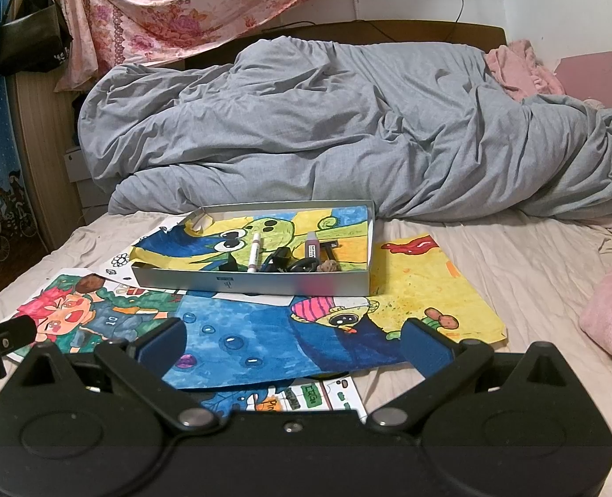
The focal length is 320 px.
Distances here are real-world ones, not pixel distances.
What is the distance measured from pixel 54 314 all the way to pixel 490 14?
1.778 metres

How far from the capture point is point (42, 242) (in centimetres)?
100.8

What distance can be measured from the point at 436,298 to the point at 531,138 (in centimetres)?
35.7

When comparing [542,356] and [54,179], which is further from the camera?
[54,179]

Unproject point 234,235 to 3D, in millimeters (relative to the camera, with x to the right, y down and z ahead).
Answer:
(-129, -23, 590)

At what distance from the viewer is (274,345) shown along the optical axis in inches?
12.86

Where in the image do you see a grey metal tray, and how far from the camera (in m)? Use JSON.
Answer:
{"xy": [249, 282], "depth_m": 0.407}

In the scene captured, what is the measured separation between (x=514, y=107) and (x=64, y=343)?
81.1 cm

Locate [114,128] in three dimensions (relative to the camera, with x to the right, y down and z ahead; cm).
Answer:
(-56.1, -35.3, 80.5)

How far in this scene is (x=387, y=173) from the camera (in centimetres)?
55.6

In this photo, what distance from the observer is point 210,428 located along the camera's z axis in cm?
5.2

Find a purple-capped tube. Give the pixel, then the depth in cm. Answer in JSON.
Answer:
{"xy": [312, 246], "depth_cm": 46.6}

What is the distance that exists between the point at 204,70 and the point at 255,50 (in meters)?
0.198

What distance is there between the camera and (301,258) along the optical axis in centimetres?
48.5

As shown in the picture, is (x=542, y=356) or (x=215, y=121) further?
(x=215, y=121)

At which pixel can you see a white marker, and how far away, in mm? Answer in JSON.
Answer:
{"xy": [255, 252], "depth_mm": 496}

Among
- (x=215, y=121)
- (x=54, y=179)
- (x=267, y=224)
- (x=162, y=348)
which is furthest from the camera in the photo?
(x=54, y=179)

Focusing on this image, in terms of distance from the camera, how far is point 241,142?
66.2 cm

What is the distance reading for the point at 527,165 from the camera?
0.451 metres

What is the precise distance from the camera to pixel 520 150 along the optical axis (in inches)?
17.98
